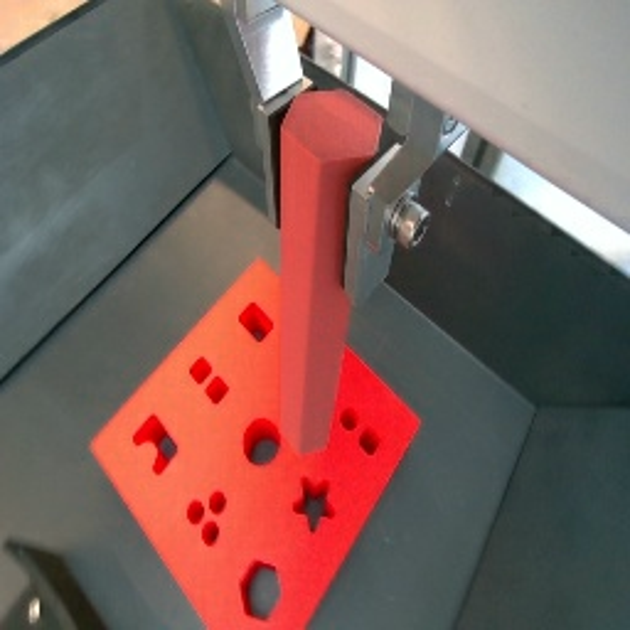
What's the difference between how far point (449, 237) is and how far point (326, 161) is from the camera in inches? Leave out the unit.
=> 12.4
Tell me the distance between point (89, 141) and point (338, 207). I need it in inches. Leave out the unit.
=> 18.8
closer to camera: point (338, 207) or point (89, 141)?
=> point (338, 207)
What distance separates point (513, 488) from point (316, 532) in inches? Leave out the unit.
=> 8.5
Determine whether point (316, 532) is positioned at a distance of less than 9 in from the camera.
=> Nope
